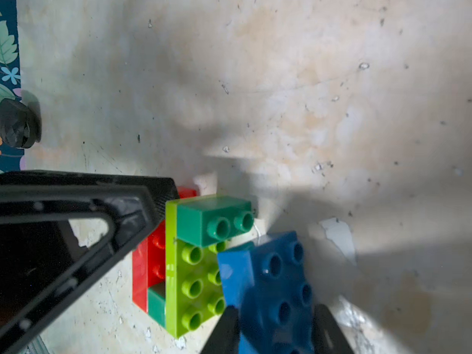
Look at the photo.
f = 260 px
Distance and direction, both horizontal and vertical, from the gripper's aim to the blue brick (centimeters)? Return JSON. Positive means right and up. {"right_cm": 0, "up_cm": 1}
